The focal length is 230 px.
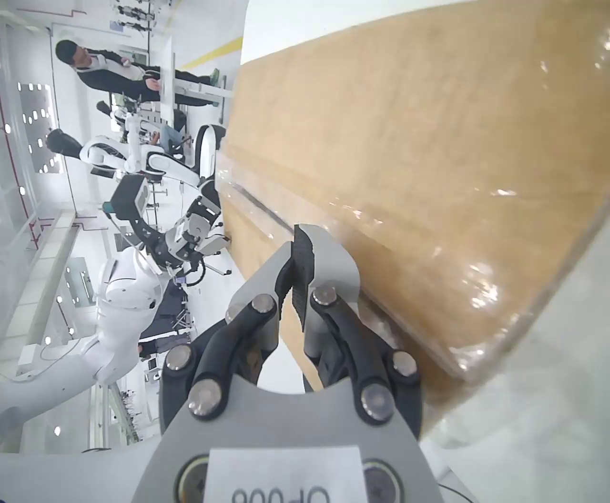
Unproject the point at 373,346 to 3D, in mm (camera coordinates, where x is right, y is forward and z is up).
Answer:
(24, 70, -34)

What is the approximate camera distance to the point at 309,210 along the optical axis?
150 millimetres

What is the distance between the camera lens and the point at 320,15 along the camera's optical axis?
339mm

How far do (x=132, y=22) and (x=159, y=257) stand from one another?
6945 millimetres

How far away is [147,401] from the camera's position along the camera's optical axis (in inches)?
197.91

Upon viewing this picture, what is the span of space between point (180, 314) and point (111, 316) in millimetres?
4469

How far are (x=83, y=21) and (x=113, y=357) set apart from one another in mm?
7336

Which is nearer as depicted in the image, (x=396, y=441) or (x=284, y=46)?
(x=396, y=441)

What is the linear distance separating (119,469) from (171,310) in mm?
4477

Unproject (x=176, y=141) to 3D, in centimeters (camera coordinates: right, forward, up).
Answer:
(-189.8, 349.0, 154.3)

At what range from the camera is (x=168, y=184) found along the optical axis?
4.39 metres

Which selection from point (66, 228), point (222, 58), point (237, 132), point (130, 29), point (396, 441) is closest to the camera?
point (396, 441)

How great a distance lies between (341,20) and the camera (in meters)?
0.31

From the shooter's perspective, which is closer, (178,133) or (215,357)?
(215,357)

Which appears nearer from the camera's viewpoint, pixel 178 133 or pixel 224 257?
pixel 224 257

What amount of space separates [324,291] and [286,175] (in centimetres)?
11.0

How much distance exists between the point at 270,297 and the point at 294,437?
1.72 inches

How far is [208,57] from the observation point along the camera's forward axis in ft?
8.30

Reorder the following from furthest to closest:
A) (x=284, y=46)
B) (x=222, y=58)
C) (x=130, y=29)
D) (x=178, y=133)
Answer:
1. (x=130, y=29)
2. (x=178, y=133)
3. (x=222, y=58)
4. (x=284, y=46)

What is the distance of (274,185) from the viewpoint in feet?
0.61

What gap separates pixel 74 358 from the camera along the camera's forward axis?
0.46 metres

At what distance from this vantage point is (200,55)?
2741mm

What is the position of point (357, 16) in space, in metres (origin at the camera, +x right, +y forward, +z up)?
(0.079, 0.284, 0.298)
